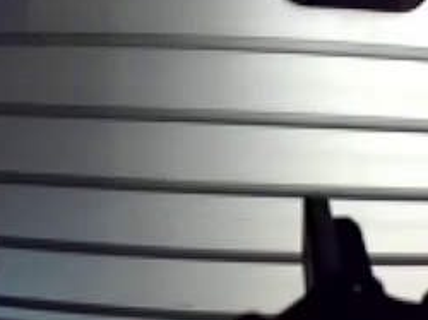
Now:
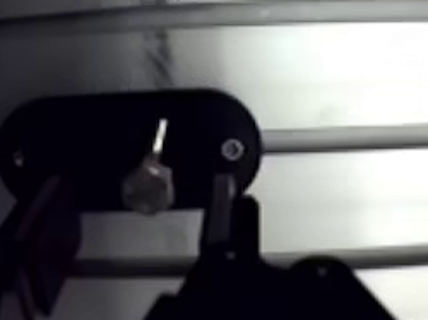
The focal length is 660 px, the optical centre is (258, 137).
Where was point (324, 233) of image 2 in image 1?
out of view
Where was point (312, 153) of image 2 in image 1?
out of view
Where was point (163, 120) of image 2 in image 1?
out of view
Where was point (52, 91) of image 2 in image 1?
out of view
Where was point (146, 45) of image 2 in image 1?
out of view
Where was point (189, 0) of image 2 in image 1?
out of view
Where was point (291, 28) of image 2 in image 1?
out of view
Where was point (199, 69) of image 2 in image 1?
out of view
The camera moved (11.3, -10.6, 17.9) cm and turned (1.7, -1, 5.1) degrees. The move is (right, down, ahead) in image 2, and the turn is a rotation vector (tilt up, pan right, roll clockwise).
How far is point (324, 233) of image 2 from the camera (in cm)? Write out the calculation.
In image 1: out of view, so can't triangulate
Depth ~ 26.0 cm
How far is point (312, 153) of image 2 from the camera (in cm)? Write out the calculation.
In image 1: out of view, so can't triangulate
Depth ~ 25.5 cm
